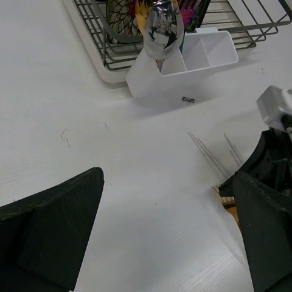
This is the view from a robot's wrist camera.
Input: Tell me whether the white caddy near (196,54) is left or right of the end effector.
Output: right
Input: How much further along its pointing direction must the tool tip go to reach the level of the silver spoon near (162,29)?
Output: about 0.143 meters
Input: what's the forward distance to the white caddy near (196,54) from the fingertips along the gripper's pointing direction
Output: about 0.251 meters
